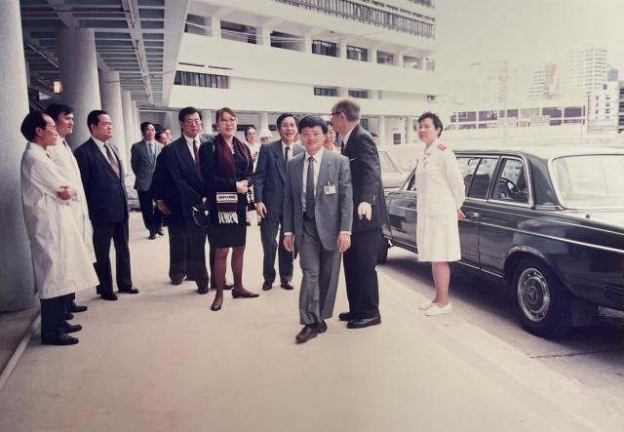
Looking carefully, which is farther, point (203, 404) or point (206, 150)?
point (206, 150)

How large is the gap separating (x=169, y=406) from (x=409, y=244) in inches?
165

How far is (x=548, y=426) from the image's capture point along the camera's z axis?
8.64 ft

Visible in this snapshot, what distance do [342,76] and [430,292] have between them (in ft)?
148

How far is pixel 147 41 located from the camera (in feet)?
43.5

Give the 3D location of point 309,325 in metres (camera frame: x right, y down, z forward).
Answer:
(-0.02, 0.85, 3.93)

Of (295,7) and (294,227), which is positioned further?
(295,7)

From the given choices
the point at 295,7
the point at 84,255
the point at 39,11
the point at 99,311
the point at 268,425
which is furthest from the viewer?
the point at 295,7

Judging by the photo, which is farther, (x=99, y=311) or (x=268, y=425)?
(x=99, y=311)

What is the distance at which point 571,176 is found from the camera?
4.52 meters

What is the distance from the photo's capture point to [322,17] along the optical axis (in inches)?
1778

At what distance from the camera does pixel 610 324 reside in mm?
4652

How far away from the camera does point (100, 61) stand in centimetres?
1591

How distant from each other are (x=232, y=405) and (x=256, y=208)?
252cm

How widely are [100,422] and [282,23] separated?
44018mm

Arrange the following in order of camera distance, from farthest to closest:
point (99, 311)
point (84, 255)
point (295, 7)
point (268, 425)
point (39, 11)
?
point (295, 7) → point (39, 11) → point (99, 311) → point (84, 255) → point (268, 425)

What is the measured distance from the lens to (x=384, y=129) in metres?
57.3

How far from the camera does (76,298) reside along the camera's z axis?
5.20 metres

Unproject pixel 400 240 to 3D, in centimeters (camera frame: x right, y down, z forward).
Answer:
(117, 32, 667)

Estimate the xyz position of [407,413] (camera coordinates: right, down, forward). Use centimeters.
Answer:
(52, 109, 276)

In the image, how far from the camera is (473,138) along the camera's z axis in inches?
3123

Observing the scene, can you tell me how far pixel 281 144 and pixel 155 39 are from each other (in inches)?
360

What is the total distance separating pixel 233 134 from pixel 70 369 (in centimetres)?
252
